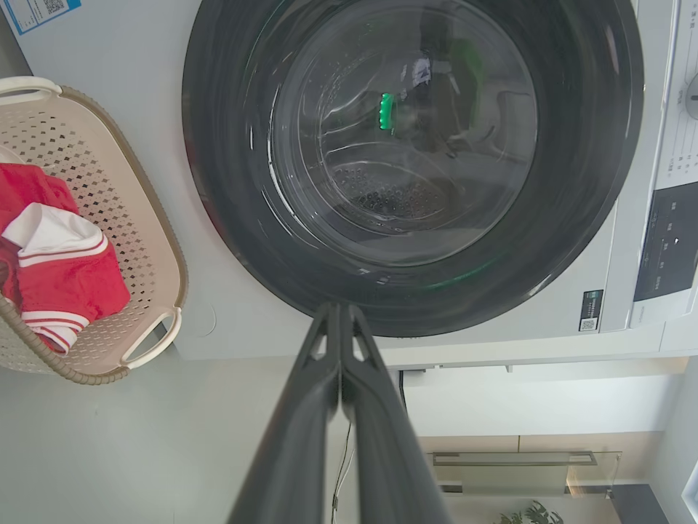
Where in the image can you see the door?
(410, 160)

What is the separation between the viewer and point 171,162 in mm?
456

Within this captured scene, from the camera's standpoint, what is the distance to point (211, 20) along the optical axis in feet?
1.197

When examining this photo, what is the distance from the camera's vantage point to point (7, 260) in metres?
0.314

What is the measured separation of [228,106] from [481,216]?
32.1 centimetres

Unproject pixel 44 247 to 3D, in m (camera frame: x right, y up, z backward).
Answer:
(-0.290, 0.014, -0.328)

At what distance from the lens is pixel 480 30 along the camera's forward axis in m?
0.374

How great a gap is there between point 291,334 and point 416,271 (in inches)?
8.92

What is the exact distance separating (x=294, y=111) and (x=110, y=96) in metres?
0.222

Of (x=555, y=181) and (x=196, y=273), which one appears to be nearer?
(x=555, y=181)

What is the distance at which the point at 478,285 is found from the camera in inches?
17.44

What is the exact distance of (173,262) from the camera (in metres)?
0.468

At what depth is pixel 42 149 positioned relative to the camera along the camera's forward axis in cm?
38.3

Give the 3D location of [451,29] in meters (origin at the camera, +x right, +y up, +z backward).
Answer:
(0.110, 0.248, -0.385)

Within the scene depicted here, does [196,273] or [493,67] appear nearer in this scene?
[493,67]

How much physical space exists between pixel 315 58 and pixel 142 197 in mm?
273

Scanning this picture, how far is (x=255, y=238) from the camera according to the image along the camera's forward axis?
17.74 inches
